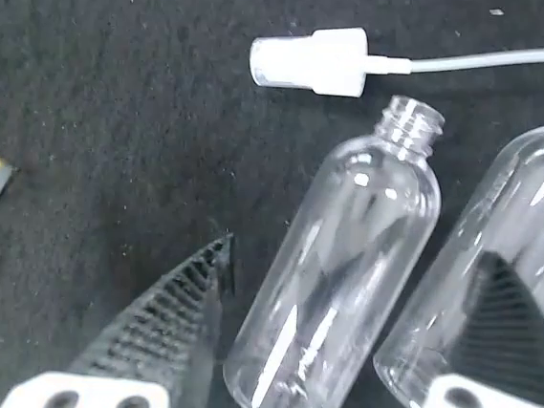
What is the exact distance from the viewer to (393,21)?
0.154m

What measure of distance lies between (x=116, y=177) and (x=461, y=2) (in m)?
0.151

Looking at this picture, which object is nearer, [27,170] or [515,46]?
[515,46]

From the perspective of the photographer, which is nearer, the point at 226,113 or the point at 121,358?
the point at 121,358

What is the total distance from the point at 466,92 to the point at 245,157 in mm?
83

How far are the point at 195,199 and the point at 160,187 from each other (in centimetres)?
1.7

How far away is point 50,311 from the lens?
0.202 m

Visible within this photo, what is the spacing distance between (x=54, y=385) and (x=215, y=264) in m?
0.048

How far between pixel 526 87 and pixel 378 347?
0.102 m

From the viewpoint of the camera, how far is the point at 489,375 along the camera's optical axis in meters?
0.085

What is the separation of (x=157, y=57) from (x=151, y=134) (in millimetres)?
32

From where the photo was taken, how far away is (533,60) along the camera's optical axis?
13.9 centimetres

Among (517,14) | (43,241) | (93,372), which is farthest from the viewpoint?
(43,241)

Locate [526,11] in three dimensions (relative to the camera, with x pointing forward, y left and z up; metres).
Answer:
(0.142, -0.085, 0.064)

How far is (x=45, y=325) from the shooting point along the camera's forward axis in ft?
0.666

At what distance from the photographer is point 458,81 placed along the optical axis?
14.9 centimetres

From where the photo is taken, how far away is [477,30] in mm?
147

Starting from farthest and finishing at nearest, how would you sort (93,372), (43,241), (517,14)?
(43,241)
(517,14)
(93,372)

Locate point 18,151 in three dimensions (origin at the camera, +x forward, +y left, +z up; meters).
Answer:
(0.204, 0.118, 0.025)

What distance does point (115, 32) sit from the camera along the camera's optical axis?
188 millimetres

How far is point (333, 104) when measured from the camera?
0.530 ft

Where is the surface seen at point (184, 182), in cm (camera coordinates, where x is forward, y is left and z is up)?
(18.0, 3.7, 0.9)

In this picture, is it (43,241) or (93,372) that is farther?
(43,241)
